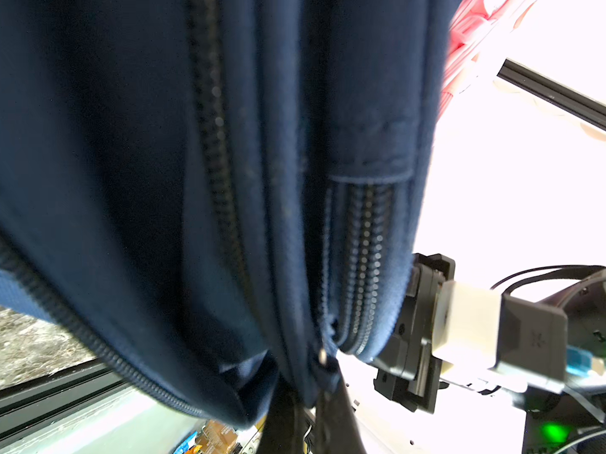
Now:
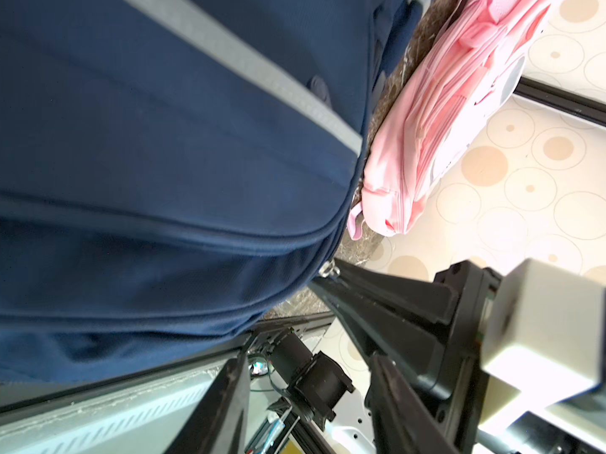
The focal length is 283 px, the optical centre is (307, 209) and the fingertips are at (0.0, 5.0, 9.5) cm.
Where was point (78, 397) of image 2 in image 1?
[54, 418]
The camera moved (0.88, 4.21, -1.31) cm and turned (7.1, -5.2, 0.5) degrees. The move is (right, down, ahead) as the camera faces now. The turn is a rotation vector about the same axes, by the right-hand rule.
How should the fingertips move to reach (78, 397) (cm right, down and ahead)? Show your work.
In image 1: (54, 418)
Lens distortion: small
With the camera's turn undone = (54, 418) rotated by (-7.1, 5.2, -0.5) degrees = (76, 461)
Shift in y = 461 - 397 = 64 px
Pixels from centre = 461 - 209 = 252 px
Depth = (focal length * move down - pixels from centre * move ahead) / shift = (283 * 4.21 - 252 * (-1.31)) / 64 = (1191.43 - (-330.12)) / 64 = 1521.55 / 64 = 23.8 cm
Right of the camera ~ -19.4 cm
Down from the camera ~ 14.9 cm
From the fingertips = (right, down, depth) - fingertips = (-19.4, 14.9, 23.8) - (0.0, 5.0, 9.5) = (-19.4, 9.9, 14.3) cm
Is that point where the fingertips would close? no
